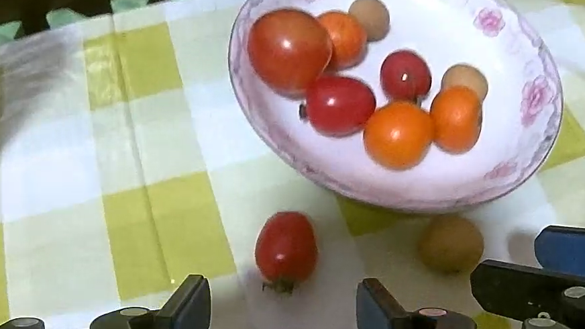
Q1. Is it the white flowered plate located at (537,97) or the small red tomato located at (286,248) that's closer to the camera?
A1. small red tomato

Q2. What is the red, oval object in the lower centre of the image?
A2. It is a small red tomato.

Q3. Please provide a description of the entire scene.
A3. A pale bowl decorated with pink flowers rests on a green and white checked cloth and holds red and orange tomatoes along with small, round brown items. One small red tomato and one round brown item lie on the cloth outside the bowl. Black gripper parts are visible along the lower edge of the image.

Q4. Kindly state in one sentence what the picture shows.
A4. The picture shows a floral bowl of tomatoes and round brown items on a checked cloth, with a black gripper in the foreground.

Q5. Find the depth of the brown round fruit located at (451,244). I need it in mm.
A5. 208

